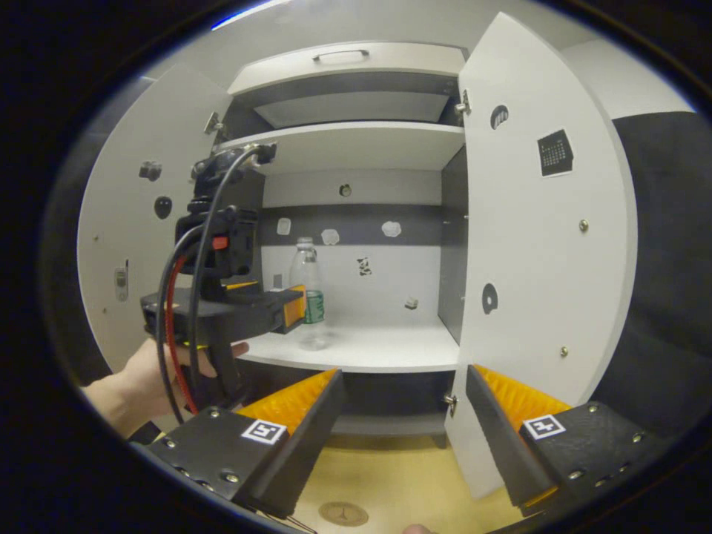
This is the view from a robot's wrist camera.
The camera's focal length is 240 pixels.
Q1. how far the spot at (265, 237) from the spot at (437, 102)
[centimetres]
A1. 61.1 cm

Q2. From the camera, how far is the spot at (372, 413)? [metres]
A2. 0.450 m

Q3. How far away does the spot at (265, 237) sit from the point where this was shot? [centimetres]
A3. 62.4 cm

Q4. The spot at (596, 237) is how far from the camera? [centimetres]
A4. 8.5 cm

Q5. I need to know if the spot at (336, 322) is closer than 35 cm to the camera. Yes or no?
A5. no

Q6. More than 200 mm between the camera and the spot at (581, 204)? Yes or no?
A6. no

